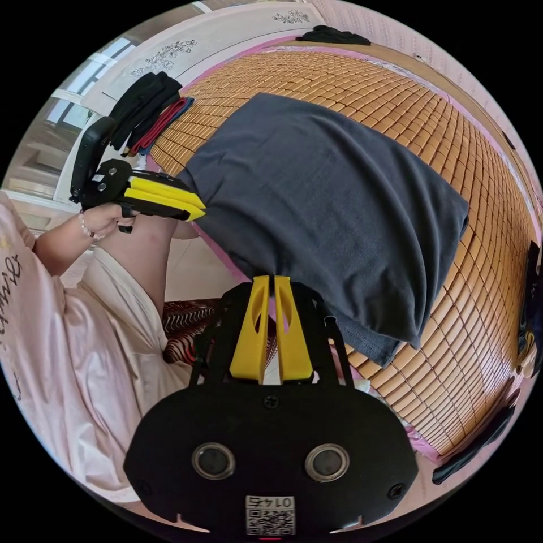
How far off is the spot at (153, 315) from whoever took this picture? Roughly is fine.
The depth is 0.25 m.
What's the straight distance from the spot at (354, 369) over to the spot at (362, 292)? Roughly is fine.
They're about 0.10 m apart.
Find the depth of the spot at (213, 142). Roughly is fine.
0.24 m or so.
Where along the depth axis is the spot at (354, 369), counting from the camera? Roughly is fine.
The depth is 0.16 m.
